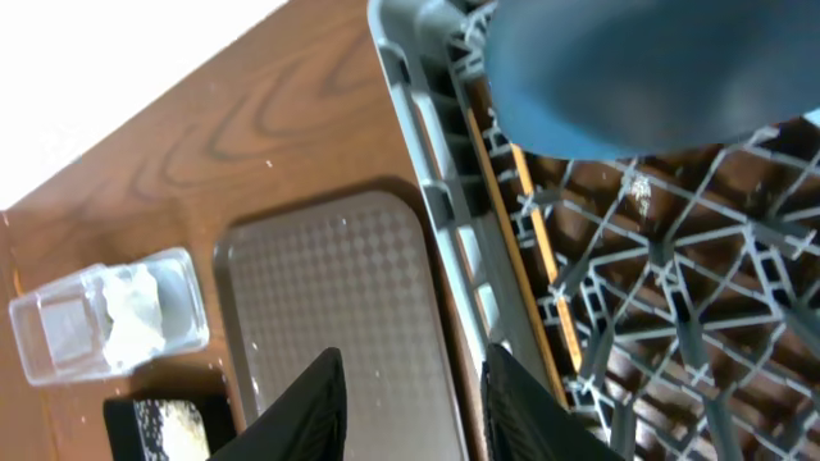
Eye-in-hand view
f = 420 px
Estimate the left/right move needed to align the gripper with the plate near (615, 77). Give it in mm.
86 mm to the right
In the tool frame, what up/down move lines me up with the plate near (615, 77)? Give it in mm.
57 mm up
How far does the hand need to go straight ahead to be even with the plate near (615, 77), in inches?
Around 4.4 in
